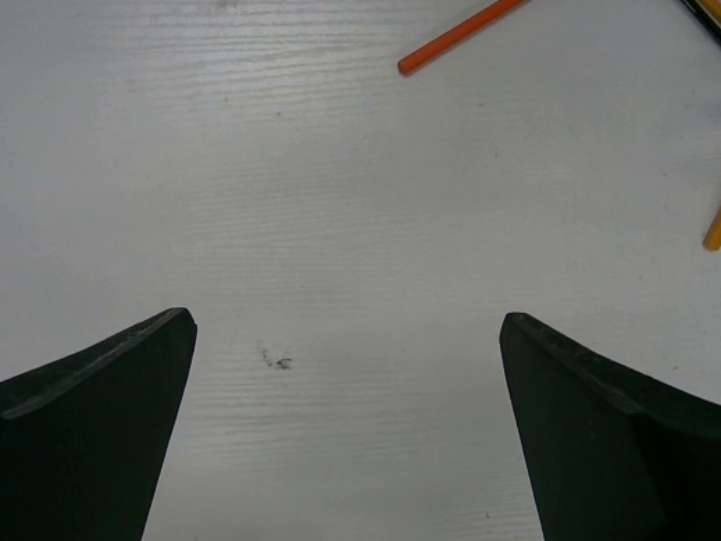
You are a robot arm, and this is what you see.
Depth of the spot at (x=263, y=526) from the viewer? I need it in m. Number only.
0.30
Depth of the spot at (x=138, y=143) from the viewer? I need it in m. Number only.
0.27
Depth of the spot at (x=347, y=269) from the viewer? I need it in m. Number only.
0.28
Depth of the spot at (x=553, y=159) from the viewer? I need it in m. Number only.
0.27
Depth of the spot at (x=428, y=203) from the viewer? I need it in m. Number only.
0.28
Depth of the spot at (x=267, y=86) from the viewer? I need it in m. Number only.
0.27
